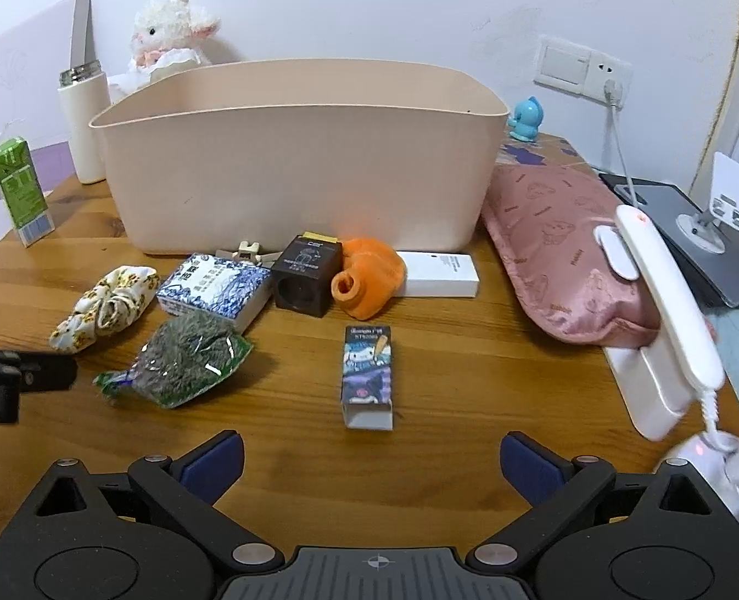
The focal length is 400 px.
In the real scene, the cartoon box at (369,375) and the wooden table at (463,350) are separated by 2.9 in, point to point.
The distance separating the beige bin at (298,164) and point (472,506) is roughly 8.2 in.
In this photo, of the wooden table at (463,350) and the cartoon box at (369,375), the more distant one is the wooden table.
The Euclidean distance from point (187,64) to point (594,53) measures 24.5 in.
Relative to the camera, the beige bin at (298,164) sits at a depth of 9.2 in.
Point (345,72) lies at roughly 14.5 in from the camera.
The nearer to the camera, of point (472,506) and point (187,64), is point (472,506).
